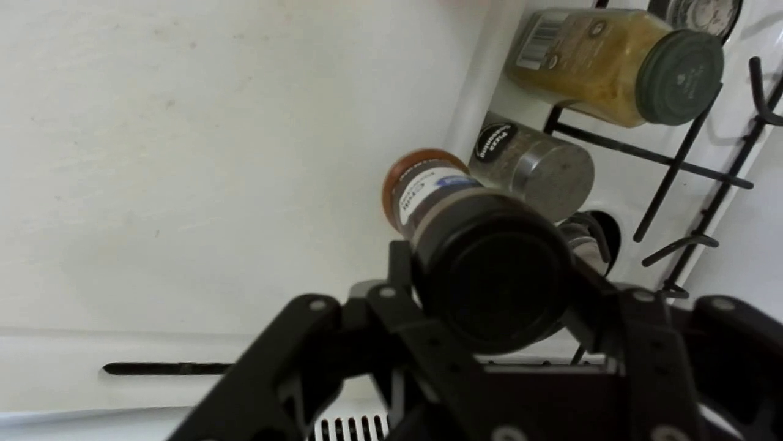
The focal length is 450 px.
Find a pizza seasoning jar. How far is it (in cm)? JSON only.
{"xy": [526, 162], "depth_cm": 23.4}
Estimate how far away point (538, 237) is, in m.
0.13
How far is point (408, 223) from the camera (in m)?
0.18
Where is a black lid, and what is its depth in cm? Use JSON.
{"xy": [498, 305], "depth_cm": 13.7}
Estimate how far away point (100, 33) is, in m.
0.18
